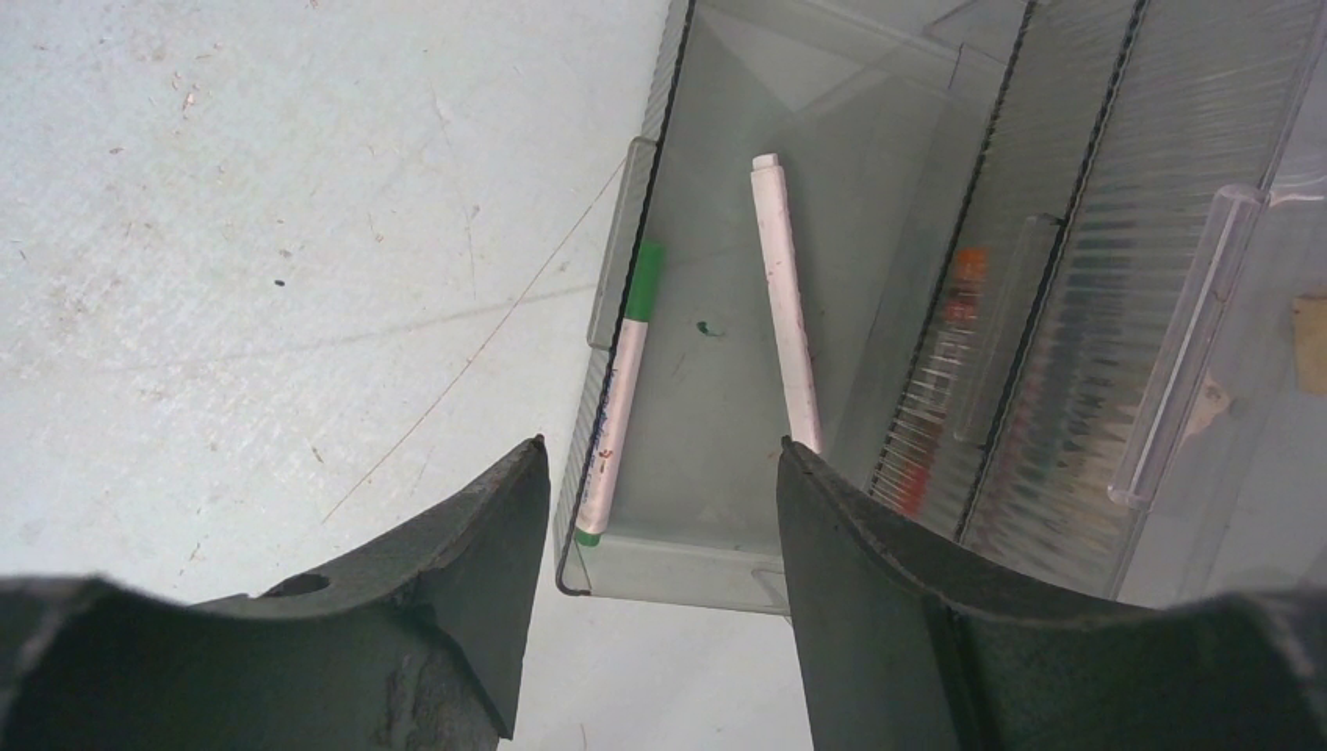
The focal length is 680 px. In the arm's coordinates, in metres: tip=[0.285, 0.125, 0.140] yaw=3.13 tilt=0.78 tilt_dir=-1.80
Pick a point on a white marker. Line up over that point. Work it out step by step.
White marker: at (783, 305)
Going straight down, the gripper lands at: (611, 393)
Error right in the image ≈ 0.074 m
Error up in the image ≈ 0.029 m
Image right, in the arm's axes = (cos(yaw), sin(yaw)) = (cos(3.13), sin(3.13)) = (-1.000, 0.012)
Image up, in the arm's axes = (-sin(yaw), cos(yaw)) = (-0.012, -1.000)
Move = error right × image right + error up × image up = 0.074 × (-1.000, 0.012) + 0.029 × (-0.012, -1.000) = (-0.074, -0.028) m
New position = tip + move = (0.285, 0.125) + (-0.074, -0.028) = (0.211, 0.097) m
Length of the move = √((-0.074)² + (-0.028)²) = 0.079 m
Lined up before the move (within 0.02 m)? 0.079 ≥ 0.02, so no
